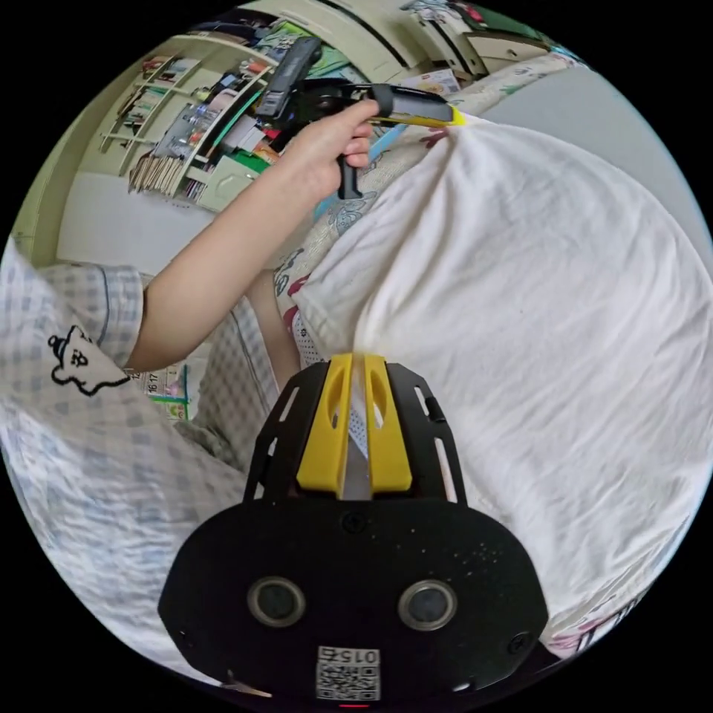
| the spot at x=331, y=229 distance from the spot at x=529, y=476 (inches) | 16.1 |
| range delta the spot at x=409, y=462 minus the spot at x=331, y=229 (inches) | -9.3 |
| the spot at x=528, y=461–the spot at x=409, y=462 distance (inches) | 5.6 |
